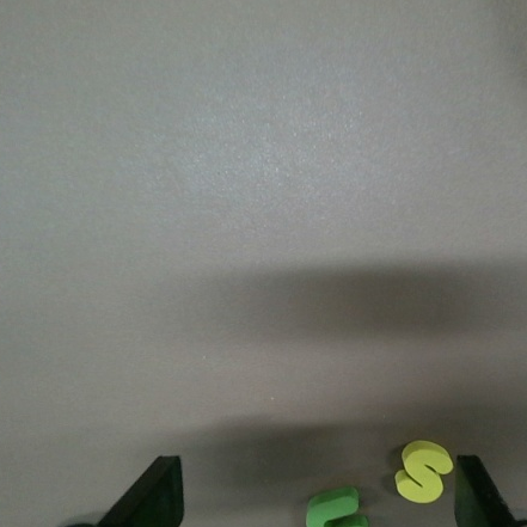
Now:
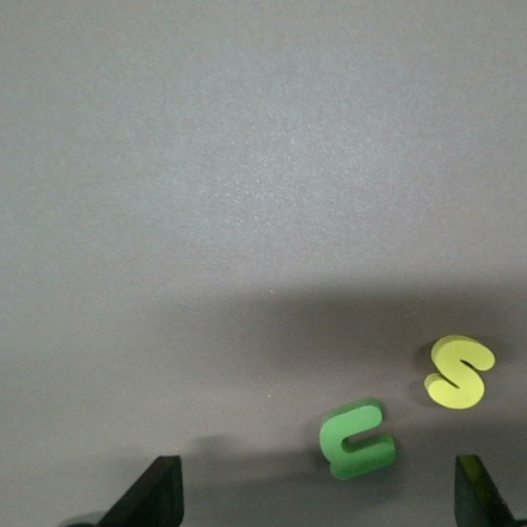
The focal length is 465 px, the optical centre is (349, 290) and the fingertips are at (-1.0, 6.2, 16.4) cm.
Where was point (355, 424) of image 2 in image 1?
[336, 510]
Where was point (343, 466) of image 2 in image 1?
out of view
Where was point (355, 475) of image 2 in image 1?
out of view
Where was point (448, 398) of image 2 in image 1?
[413, 494]
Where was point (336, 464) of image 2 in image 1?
out of view
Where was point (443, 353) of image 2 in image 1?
[411, 458]
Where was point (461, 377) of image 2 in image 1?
[425, 478]
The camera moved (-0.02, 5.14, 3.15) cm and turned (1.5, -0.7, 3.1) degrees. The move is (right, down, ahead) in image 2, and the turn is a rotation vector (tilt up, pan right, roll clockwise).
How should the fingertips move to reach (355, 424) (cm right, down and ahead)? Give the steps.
In image 1: (336, 510)
Lens distortion: small
Corrected for the turn = (336, 510) rotated by (-1.5, 0.7, -3.1) degrees = (354, 525)
Shift in y = 525 − 424 = 101 px
Pixels from centre = 525 − 290 = 235 px
Depth = (focal length × move down − pixels from centre × move ahead) / shift = (465 × 5.14 − 235 × 3.15) / 101 = (2390.1 − 740.25) / 101 = 1649.85 / 101 = 16.3 cm
Right of the camera = (x − centre x) × depth / focal length = (355 − 349) × 16.3 / 465 = 0.2 cm
Down from the camera = (y − centre y) × depth / focal length = (424 − 290) × 16.3 / 465 = 4.7 cm
Offset = (right, down, depth) − fingertips = (0.2, 4.7, 16.3) − (-1.0, 6.2, 16.4) = (1.2, -1.5, -0.1) cm
Between the fingers? maybe
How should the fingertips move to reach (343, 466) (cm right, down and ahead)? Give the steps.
In image 1: out of view, so can't triangulate
Depth by eye ≈ 16.1 cm
Right of the camera = (x − centre x) × depth / focal length = (343 − 349) × 16.1 / 465 = -0.2 cm
Down from the camera = (y − centre y) × depth / focal length = (466 − 290) × 16.1 / 465 = 6.1 cm
Offset = (right, down, depth) − fingertips = (-0.2, 6.1, 16.1) − (-1.0, 6.2, 16.4) = (0.8, -0.1, -0.3) cm
Between the fingers? yes
